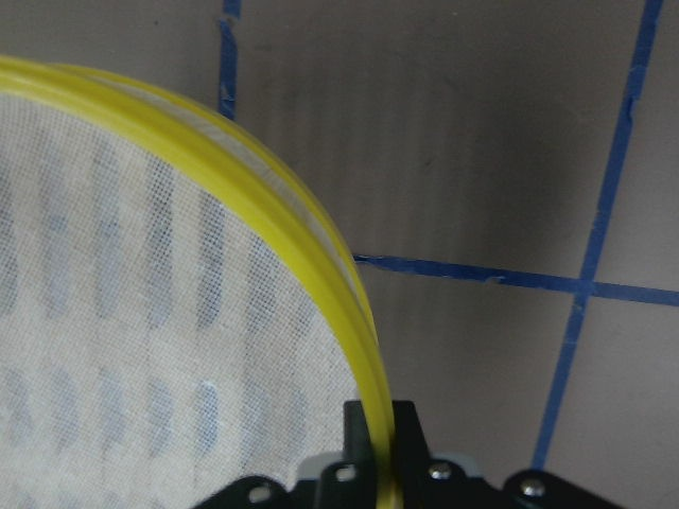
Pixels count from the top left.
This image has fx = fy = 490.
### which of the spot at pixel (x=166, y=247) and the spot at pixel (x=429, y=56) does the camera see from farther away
The spot at pixel (x=429, y=56).

